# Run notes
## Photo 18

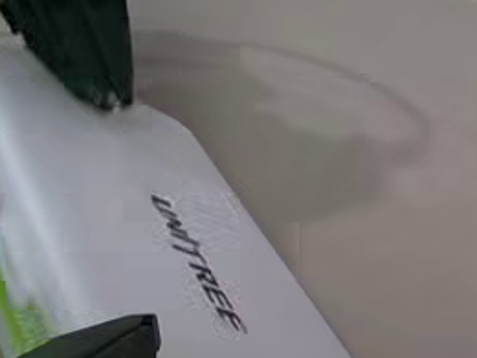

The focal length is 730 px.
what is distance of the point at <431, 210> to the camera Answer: The point at <431, 210> is at a depth of 11.3 inches.
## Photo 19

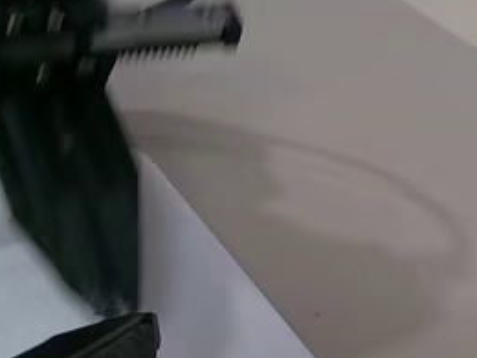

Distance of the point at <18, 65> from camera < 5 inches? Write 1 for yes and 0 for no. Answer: 0
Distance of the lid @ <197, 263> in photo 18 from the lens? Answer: The camera sees the lid @ <197, 263> in photo 18 at a depth of 8.3 inches.
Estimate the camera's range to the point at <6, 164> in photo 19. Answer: The depth of the point at <6, 164> in photo 19 is 8.0 inches.
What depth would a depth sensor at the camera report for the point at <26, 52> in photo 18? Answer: The point at <26, 52> in photo 18 is at a depth of 10.6 inches.
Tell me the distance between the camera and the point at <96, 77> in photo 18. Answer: The point at <96, 77> in photo 18 lies at roughly 9.6 inches from the camera.
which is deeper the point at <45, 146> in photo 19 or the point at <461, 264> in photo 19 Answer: Comparing the point at <45, 146> in photo 19 with the point at <461, 264> in photo 19, the object at greater depth is the point at <461, 264> in photo 19.
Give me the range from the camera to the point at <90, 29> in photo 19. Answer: The point at <90, 29> in photo 19 sits 8.1 inches from the camera.
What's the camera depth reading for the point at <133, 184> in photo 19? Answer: Seen from the camera, the point at <133, 184> in photo 19 lies at a depth of 7.8 inches.
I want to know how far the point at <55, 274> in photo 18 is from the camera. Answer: Looking through the camera, the point at <55, 274> in photo 18 is about 7.5 inches away.
